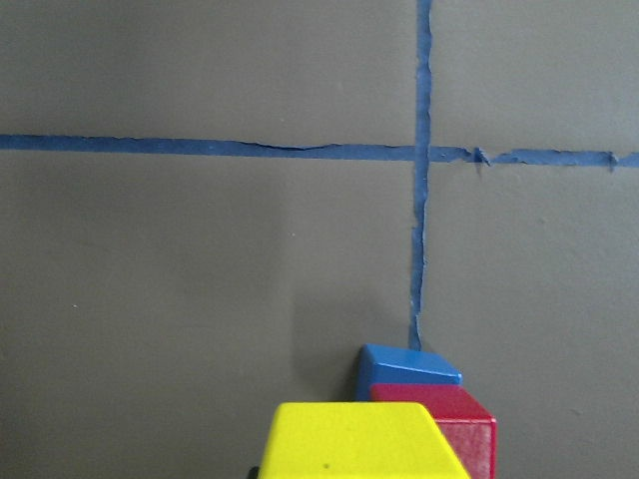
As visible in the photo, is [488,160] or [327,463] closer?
[327,463]

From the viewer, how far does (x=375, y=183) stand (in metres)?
0.300

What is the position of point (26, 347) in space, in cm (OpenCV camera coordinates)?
(-18.5, 6.7, 29.2)

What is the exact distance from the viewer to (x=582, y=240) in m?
0.303

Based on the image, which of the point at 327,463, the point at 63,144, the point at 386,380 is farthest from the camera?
the point at 63,144

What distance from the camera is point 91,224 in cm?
29.4

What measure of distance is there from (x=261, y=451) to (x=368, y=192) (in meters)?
0.180

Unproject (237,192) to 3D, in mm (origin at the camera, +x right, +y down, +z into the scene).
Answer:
(-53, -32, 297)

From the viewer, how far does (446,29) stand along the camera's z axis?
0.302m

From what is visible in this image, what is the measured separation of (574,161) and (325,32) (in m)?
0.182

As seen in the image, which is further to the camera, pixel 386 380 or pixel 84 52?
pixel 84 52

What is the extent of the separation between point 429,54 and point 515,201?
111mm

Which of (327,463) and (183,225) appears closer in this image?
(327,463)

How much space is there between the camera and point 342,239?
29.9 cm

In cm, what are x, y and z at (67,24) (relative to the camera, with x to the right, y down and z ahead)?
(-16.1, -13.9, 29.5)

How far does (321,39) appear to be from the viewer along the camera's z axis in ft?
0.983

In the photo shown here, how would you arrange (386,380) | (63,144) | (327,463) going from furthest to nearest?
1. (63,144)
2. (386,380)
3. (327,463)

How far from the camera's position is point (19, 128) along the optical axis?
11.55 inches

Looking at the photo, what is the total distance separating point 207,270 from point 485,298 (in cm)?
18.0

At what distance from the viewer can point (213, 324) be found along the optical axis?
11.64 inches

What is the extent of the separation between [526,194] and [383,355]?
0.142 metres

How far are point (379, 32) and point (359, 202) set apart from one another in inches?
4.37

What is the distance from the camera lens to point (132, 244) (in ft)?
0.966
